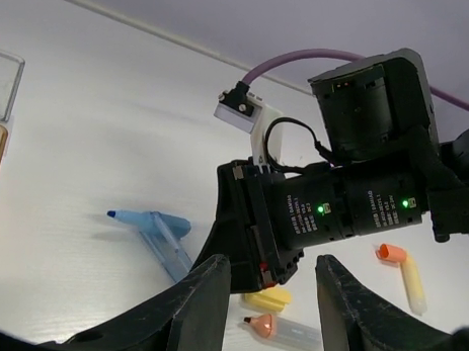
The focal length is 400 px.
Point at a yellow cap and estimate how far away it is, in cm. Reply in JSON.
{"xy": [271, 298], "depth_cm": 38.1}
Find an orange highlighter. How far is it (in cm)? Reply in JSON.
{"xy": [389, 253], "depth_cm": 55.3}
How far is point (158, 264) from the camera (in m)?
0.349
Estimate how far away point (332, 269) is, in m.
0.122
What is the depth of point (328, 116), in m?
0.246
